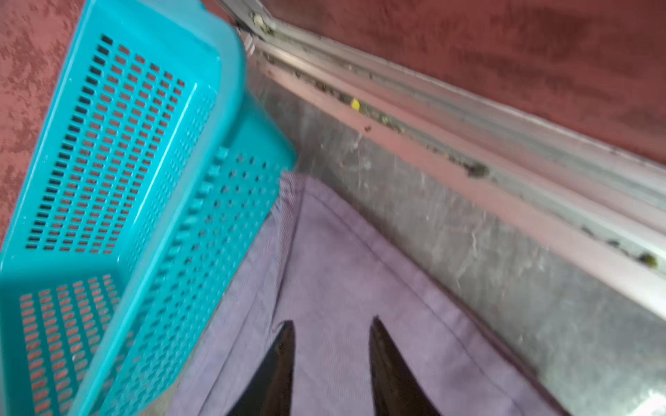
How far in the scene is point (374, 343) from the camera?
8.7 cm

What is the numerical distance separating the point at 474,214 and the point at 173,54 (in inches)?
12.98

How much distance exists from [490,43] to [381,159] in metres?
0.091

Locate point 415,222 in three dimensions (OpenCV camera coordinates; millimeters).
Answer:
(59, 12, 161)

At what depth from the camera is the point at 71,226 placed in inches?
11.40

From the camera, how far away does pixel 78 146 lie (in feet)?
0.845

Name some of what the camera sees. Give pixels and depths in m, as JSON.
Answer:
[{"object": "aluminium rail", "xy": [469, 144], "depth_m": 0.172}]

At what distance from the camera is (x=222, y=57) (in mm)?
110

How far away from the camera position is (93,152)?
268 mm

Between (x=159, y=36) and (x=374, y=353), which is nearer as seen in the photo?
(x=374, y=353)

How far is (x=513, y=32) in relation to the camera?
12.4 centimetres

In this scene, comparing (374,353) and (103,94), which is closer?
(374,353)

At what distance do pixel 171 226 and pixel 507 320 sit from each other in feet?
0.610

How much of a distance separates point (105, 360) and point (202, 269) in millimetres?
65

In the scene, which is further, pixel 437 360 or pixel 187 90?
pixel 187 90

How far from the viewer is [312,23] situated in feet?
0.881

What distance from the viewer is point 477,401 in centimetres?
13.4

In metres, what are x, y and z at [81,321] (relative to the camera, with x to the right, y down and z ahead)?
(-0.290, 0.128, 0.273)
